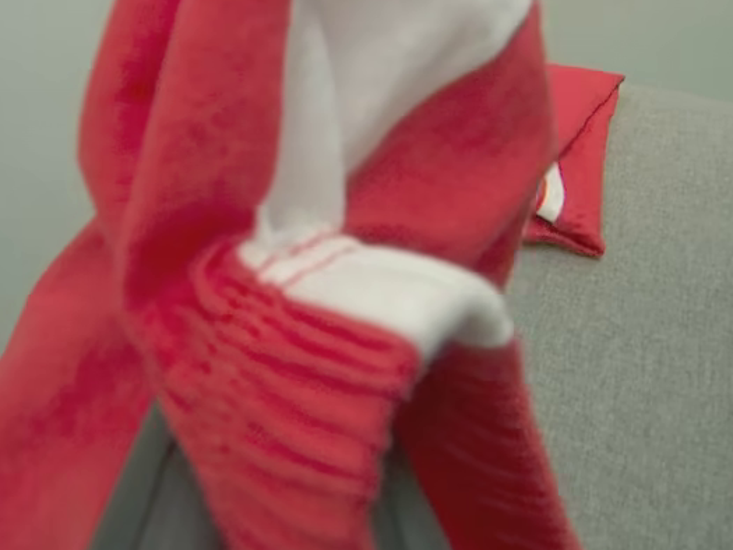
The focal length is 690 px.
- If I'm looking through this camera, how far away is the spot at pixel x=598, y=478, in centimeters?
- 25.8 cm.
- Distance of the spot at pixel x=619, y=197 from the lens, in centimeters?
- 39.7 cm.
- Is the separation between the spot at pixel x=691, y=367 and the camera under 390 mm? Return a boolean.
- True
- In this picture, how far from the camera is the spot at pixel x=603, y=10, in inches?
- 65.3 in.
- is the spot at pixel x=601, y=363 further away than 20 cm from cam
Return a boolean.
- True
